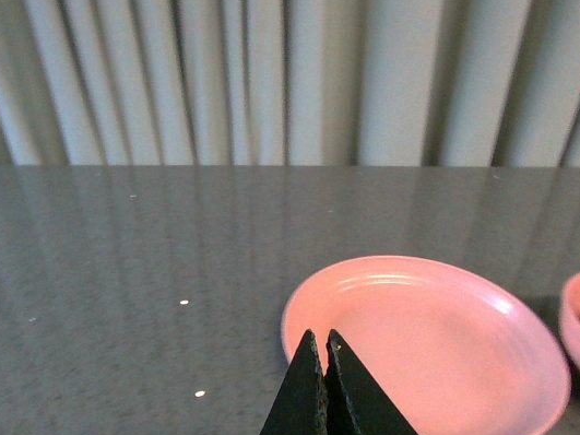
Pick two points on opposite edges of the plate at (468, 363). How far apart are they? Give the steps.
Physical size: about 19.6 cm
Edges: (315, 274), (554, 423)
Size in pixels = sqrt((554 - 315)^2 + (423 - 274)^2) = 282 px
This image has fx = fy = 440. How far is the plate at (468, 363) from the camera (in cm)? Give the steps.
Depth = focal length * physical size / size in pixels = 440 * 19.6 / 282 = 30.6 cm
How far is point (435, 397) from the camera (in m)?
0.299
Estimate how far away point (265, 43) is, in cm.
57.5
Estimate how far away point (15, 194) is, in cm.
60.9
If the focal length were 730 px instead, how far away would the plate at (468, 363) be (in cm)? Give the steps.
Depth = focal length * physical size / size in pixels = 730 * 19.6 / 282 = 50.7 cm
